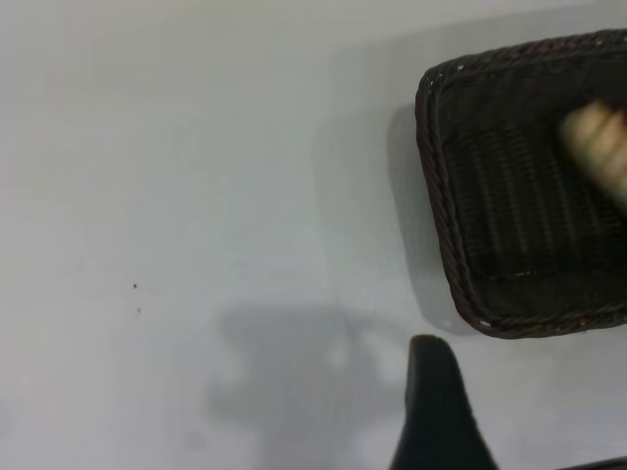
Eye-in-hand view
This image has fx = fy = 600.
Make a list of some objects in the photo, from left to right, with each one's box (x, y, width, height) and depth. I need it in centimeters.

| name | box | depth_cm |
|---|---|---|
| dark brown wicker basket | [415, 30, 212, 309] | 49.9 |
| beige striped object | [563, 102, 64, 106] | 48.1 |

